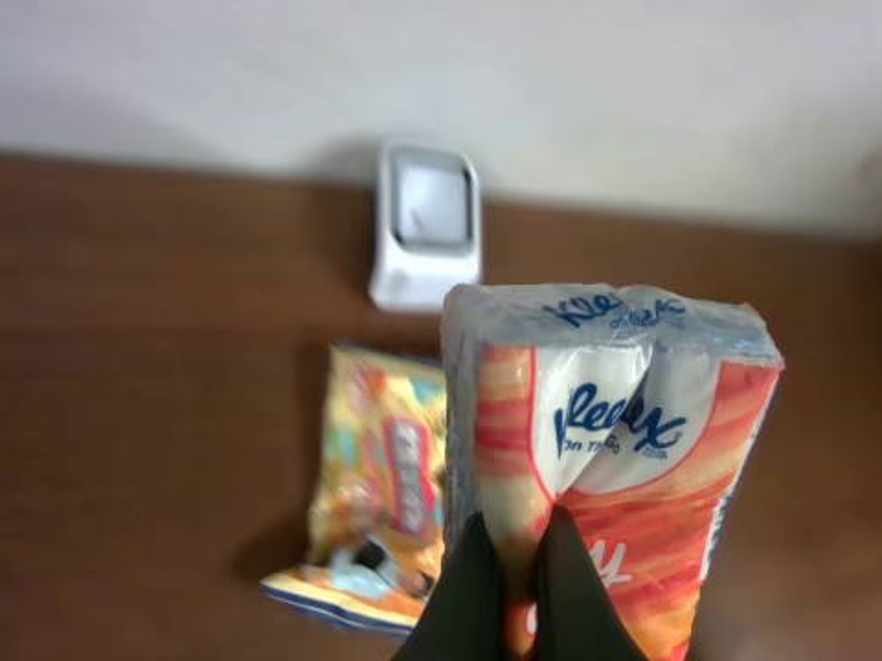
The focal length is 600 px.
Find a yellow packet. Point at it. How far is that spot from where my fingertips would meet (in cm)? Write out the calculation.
Where the fingertips would meet: pixel (519, 543), depth ~ 9.5 cm
Yellow packet: pixel (362, 581), depth ~ 38.6 cm
Forward = object depth - fingertip depth = 38.6 - 9.5 = 29.1 cm
Right of the fingertips ~ -10.5 cm
Down from the fingertips ~ 12.8 cm
Total distance = sqrt(forward**2 + right**2 + down**2) = sqrt(29.1**2 + (-10.5)**2 + 12.8**2) = 33.5 cm
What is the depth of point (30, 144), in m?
0.463
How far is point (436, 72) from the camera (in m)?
0.489
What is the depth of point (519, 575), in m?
0.086
